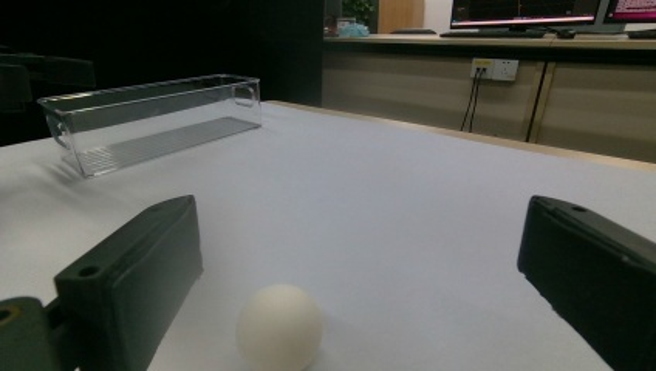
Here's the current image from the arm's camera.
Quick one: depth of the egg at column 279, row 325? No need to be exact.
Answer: About 14 centimeters from the camera.
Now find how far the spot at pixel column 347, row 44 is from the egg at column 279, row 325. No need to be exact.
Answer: Estimated: 180 centimeters.
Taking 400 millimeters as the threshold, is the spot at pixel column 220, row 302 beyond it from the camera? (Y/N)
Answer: N
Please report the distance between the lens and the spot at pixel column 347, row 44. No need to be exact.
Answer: Close to 175 centimeters.
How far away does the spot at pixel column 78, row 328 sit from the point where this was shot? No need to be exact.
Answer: Close to 6 centimeters.
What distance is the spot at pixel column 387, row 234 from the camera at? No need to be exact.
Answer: The spot at pixel column 387, row 234 sits about 26 centimeters away.
